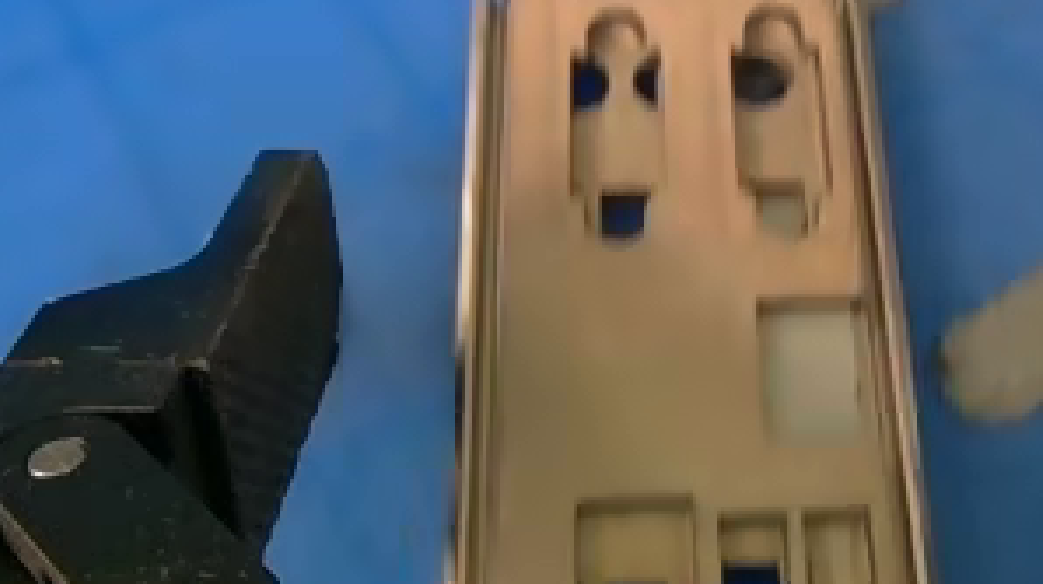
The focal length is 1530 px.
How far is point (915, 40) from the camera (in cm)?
18.6
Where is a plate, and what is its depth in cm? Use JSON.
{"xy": [694, 393], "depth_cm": 15.2}
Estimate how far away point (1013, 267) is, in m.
0.169
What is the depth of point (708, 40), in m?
0.175
